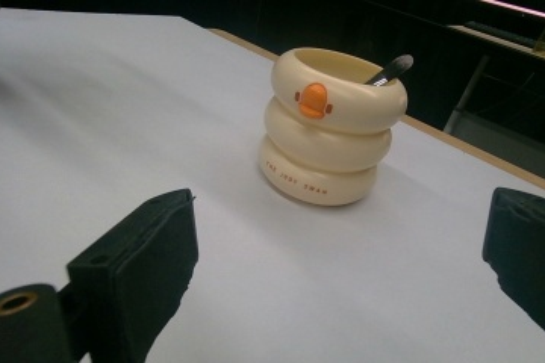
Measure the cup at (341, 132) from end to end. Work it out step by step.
True span ≈ 9.4 cm
Edge pixels: (267, 108), (388, 148)
Span in pixels = √((388 - 267)² + (148 - 108)²) = 127 px
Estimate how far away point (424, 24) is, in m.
1.109
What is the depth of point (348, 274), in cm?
21.1
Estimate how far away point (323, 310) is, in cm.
18.4
